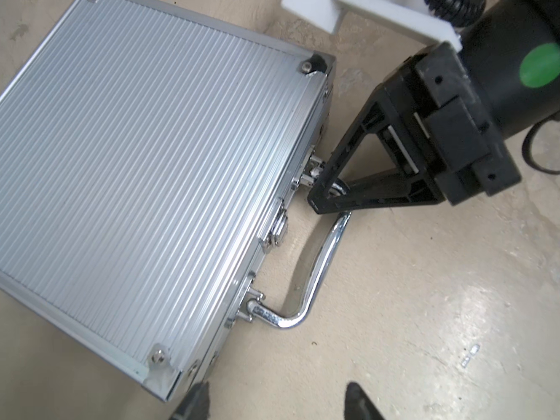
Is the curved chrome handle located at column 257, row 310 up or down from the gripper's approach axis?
Move down.

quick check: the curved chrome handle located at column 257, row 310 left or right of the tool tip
Left, that's it.

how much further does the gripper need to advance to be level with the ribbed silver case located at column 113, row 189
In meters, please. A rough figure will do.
0.10 meters forward.

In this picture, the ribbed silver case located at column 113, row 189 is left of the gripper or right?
Left, judging by the image.

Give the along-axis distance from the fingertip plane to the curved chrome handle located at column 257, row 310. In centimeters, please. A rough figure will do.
8 centimeters ahead.

